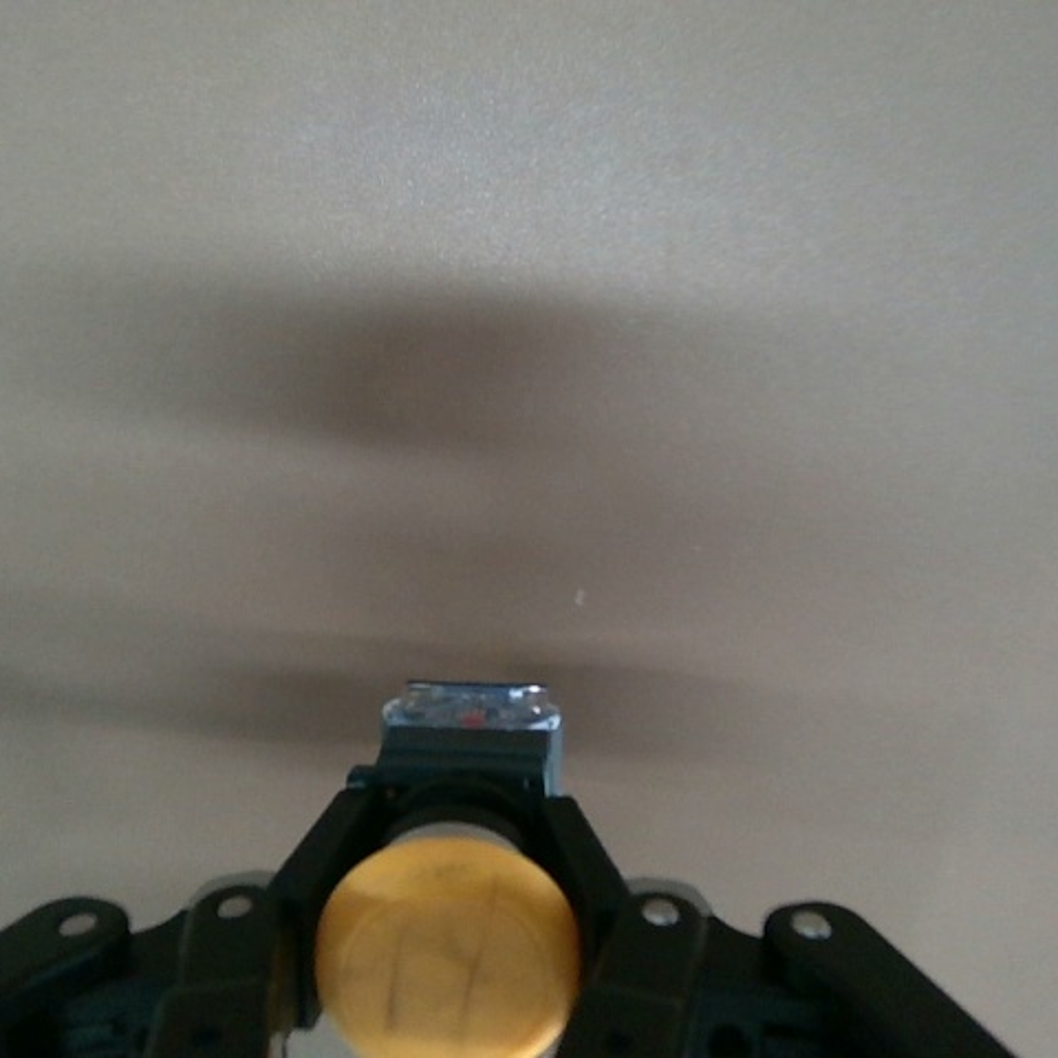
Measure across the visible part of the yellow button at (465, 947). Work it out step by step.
Real size ≈ 3.6 cm
Edges: (316, 947), (578, 947)
Apparent size = 578 - 316 = 262 px
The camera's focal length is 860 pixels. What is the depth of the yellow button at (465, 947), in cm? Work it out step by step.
Distance = focal length · real size / apparent size = 860 · 3.6 / 262 = 11.8 cm
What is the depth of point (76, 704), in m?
0.214
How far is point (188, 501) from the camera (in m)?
0.200
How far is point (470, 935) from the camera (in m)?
0.116
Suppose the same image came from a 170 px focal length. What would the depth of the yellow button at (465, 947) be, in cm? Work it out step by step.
Distance = focal length · real size / apparent size = 170 · 3.6 / 262 = 2.3 cm
